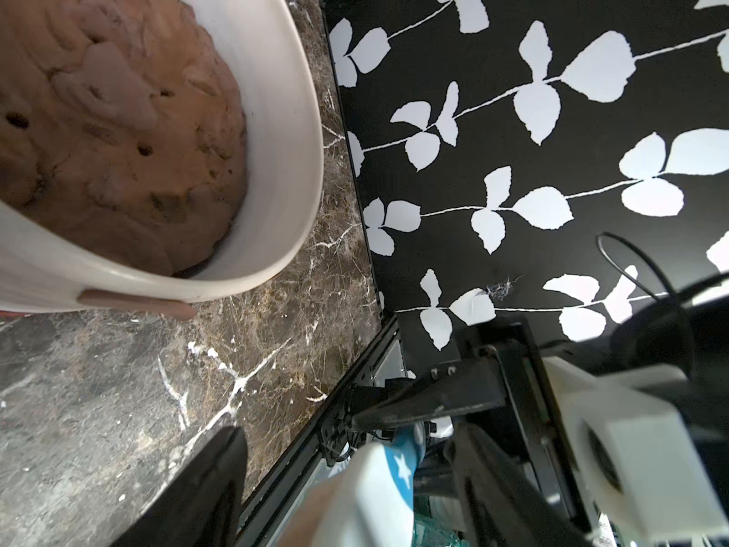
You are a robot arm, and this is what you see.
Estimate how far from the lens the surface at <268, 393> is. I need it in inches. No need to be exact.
approx. 15 in

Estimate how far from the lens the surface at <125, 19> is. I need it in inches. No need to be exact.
approx. 6 in

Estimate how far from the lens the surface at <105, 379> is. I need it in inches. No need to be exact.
approx. 9 in

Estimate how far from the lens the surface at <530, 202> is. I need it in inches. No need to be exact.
approx. 26 in

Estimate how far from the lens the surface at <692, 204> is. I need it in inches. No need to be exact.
approx. 22 in

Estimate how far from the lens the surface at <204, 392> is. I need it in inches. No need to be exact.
approx. 12 in

